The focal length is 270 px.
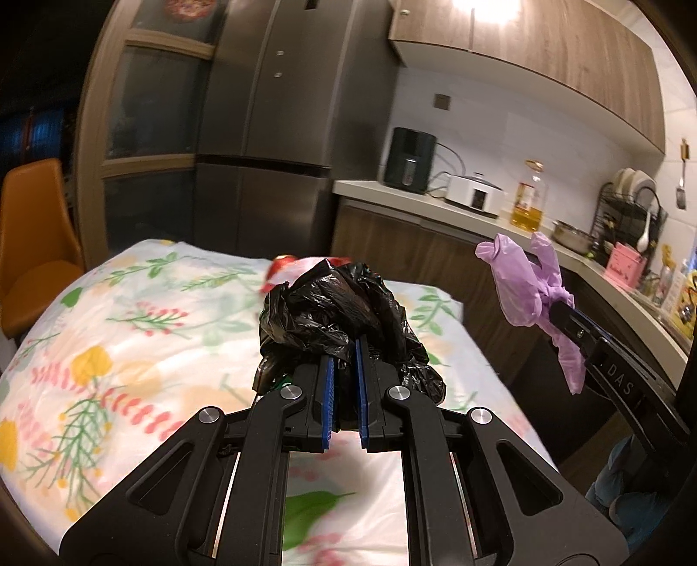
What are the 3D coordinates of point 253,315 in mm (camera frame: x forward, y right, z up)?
(365, -133, -55)

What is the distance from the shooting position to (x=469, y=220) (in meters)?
0.819

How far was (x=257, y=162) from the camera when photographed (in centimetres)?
91.9

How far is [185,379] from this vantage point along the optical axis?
9.15 inches

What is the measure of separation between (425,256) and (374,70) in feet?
2.754

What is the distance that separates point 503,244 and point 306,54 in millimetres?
972

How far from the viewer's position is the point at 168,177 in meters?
1.002

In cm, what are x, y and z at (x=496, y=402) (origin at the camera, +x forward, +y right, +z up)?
(29.5, 20.9, -17.3)

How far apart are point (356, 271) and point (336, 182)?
2.910 ft

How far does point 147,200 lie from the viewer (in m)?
0.934

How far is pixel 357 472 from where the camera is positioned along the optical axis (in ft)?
0.626

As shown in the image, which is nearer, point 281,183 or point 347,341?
point 347,341

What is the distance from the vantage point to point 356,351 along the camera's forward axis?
0.345ft

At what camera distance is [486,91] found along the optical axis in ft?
3.374

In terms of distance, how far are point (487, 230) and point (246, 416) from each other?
919 millimetres

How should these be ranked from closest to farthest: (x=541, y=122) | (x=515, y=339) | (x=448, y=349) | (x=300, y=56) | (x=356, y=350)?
(x=356, y=350) → (x=448, y=349) → (x=300, y=56) → (x=515, y=339) → (x=541, y=122)

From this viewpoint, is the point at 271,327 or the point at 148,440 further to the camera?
the point at 148,440

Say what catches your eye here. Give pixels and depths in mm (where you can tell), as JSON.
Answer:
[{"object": "chair", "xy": [31, 243]}, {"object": "black bag", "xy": [335, 314], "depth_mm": 111}, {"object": "red wrapper", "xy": [283, 265], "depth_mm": 372}]
